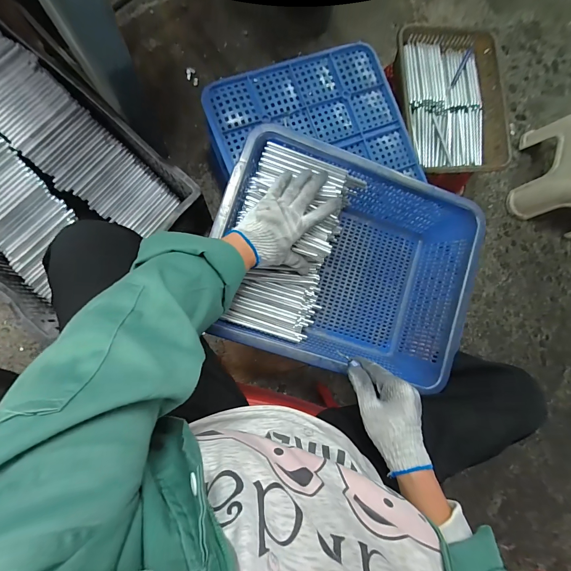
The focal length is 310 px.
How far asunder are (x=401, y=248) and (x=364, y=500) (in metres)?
0.502

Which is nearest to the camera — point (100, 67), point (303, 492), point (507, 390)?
point (303, 492)

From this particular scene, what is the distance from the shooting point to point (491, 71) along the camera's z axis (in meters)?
0.811

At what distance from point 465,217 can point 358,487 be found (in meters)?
0.484

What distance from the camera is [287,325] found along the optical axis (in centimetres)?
52.7

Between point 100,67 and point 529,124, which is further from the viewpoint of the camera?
point 529,124

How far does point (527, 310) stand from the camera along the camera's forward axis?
953 mm

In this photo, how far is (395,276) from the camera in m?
0.649

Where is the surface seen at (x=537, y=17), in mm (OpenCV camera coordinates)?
(882, -938, 1100)

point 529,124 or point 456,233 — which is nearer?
point 456,233

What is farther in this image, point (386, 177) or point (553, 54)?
point (553, 54)

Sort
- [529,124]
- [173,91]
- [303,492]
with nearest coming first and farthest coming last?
[303,492] < [173,91] < [529,124]

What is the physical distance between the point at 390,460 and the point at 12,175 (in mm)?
817

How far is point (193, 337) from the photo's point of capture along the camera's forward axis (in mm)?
267

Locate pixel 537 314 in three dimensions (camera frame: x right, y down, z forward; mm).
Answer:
(772, 88, 960)

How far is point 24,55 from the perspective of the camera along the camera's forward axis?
2.028 feet

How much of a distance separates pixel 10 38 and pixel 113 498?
88.0 cm

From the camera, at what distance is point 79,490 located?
148 mm

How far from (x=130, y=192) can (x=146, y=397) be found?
66.3cm

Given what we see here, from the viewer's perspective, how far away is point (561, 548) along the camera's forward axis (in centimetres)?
88.3

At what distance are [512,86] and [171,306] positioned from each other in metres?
1.347

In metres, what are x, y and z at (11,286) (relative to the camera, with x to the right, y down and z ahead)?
(-0.521, 0.003, 0.596)

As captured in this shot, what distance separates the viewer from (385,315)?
25.16 inches
